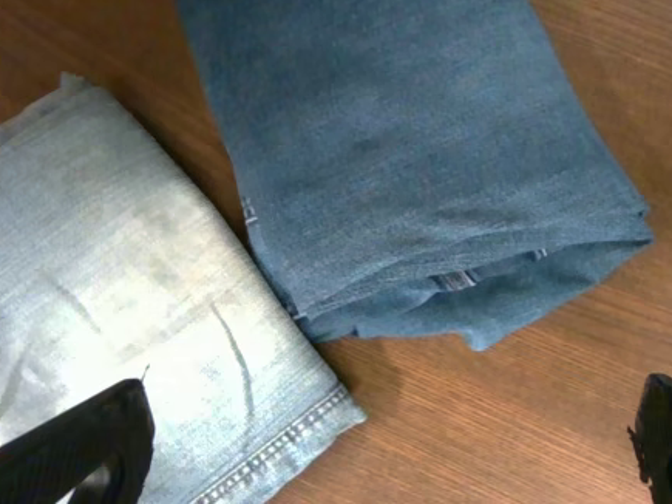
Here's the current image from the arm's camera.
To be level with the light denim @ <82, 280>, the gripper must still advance 14.9 centimeters.
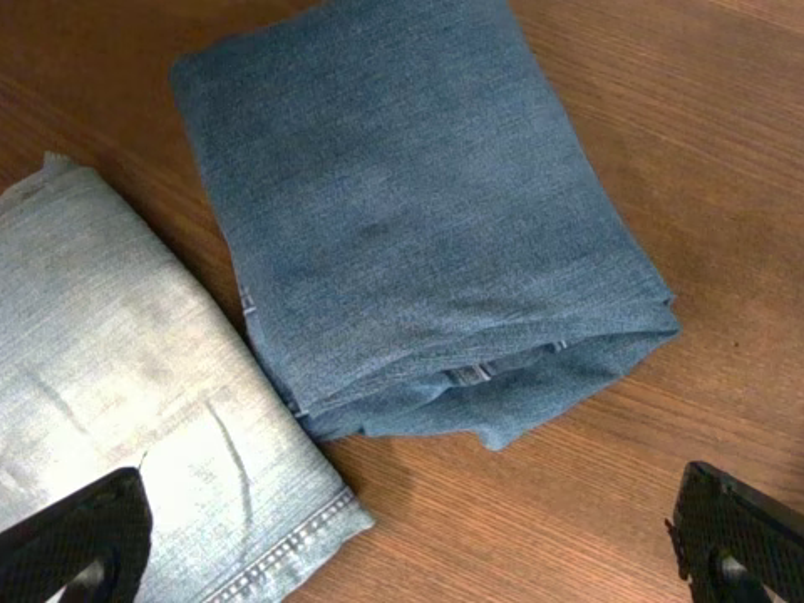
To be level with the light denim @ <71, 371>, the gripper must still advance 14.8 centimeters.
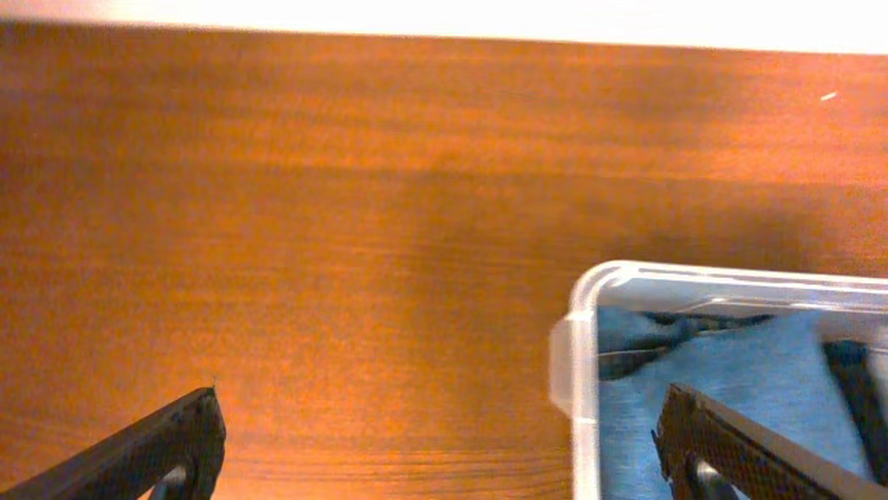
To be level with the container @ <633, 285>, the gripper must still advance 15.7 centimeters.
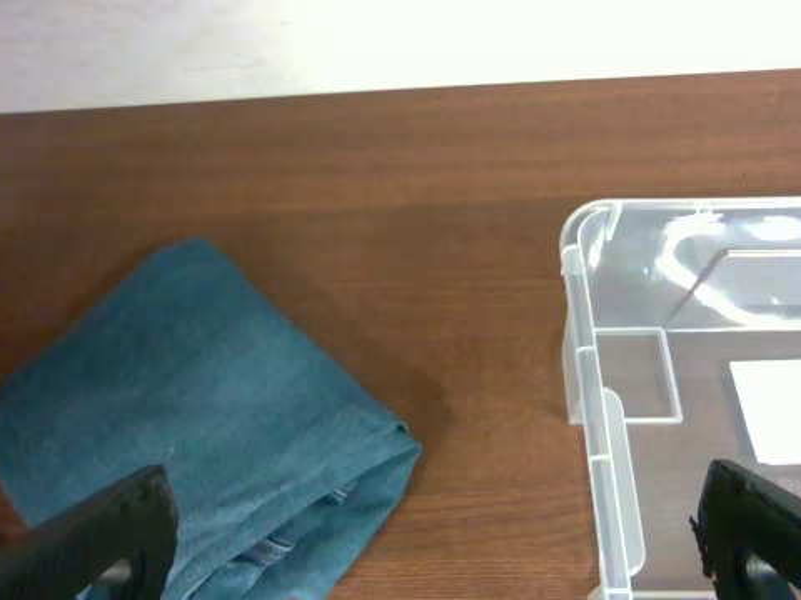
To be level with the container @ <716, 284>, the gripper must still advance 24.4 centimeters.
